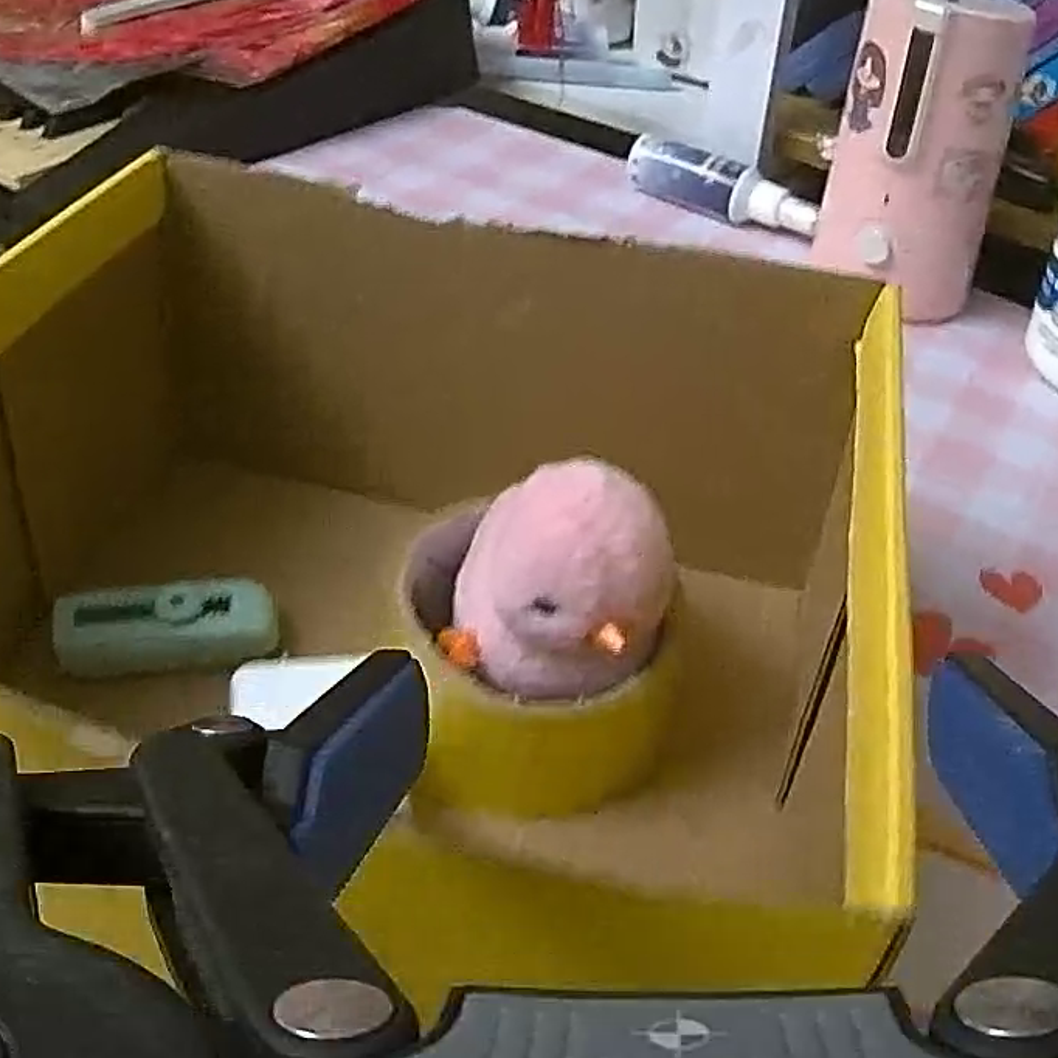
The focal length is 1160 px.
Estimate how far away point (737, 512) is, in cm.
37.8
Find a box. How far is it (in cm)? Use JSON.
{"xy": [225, 369], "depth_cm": 37.9}
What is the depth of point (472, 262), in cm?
34.7
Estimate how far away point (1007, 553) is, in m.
0.43
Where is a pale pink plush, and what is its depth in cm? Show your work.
Pixel: (570, 573)
Edge pixels: (529, 699), (604, 464)
Apparent span = √((604 − 529)² + (699 − 464)²) = 247 px
True span ≈ 6.3 cm
Distance = focal length × true span ÷ apparent span = 1160 × 6.3 ÷ 247 = 29.6 cm
